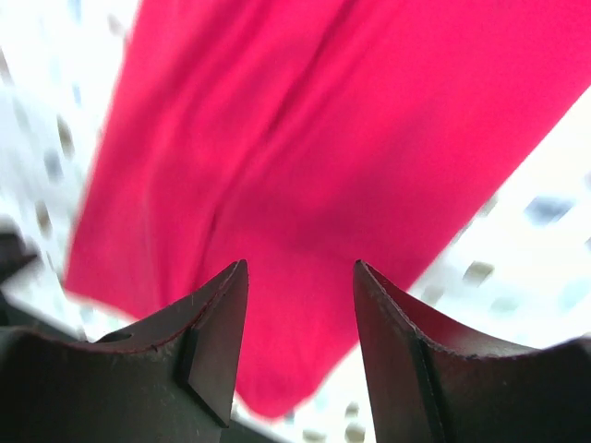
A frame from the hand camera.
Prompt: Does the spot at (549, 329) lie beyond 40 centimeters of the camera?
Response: Nope.

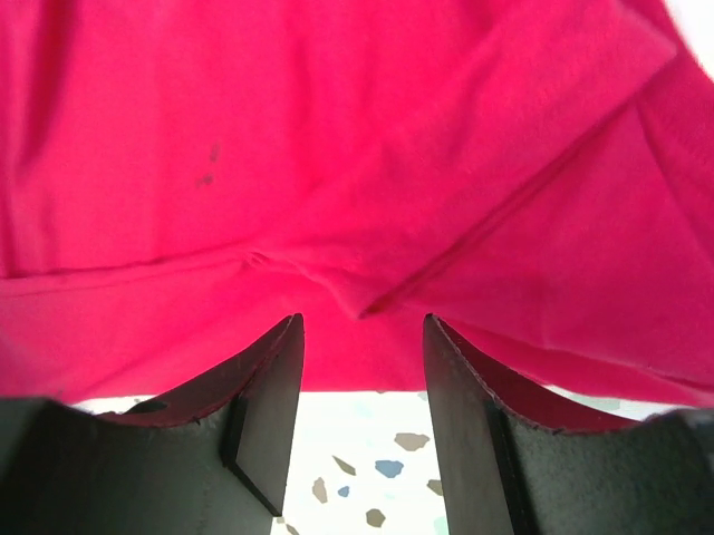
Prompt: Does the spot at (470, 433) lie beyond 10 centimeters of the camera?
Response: Nope.

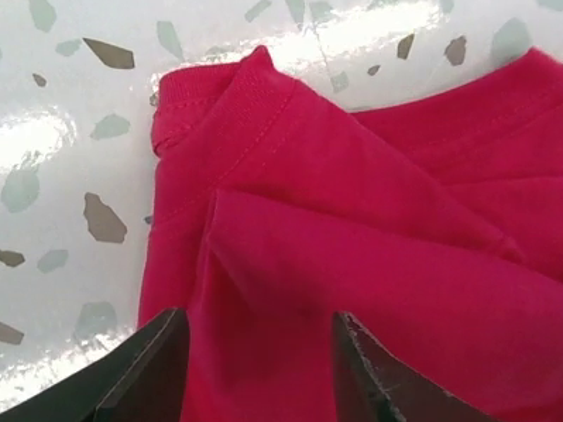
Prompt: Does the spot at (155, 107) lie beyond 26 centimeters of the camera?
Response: Nope.

